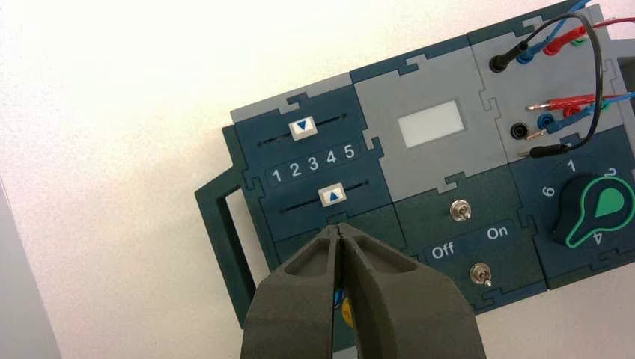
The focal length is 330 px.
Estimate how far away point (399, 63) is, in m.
0.262
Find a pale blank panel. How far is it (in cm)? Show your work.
Location: (431, 123)
Opposite edges: (402, 133), (459, 114)
Size in pixels = sqrt((459 - 402)^2 + (133 - 114)^2) = 60 px
Actual size ≈ 4.9 cm
Distance = focal length * actual size / size in pixels = 330 * 4.9 / 60 = 27.0 cm
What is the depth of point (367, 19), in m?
0.348
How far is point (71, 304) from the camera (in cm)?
34.5
